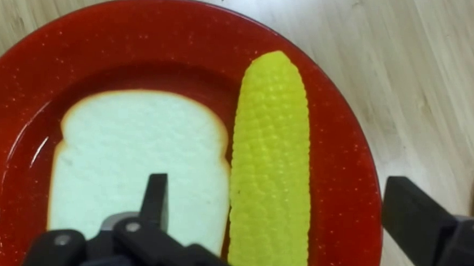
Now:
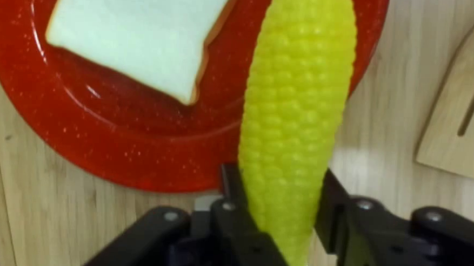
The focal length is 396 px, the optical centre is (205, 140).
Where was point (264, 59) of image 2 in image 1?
moved
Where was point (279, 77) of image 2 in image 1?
moved
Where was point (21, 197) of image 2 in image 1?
out of view
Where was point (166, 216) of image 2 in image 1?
on the gripper
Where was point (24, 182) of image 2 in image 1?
out of view
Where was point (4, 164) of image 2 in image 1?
out of view
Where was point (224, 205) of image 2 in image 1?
on the gripper
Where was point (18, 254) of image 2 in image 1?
out of view
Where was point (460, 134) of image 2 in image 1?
out of view
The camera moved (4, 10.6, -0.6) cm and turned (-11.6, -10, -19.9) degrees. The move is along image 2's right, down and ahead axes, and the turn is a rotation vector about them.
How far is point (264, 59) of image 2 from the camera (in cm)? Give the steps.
Match in image 1: it moved, so can't triangulate
Depth by eye ≈ 13.6 cm
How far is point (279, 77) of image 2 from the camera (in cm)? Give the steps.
Match in image 1: it moved, so can't triangulate
Depth by eye ≈ 13.2 cm
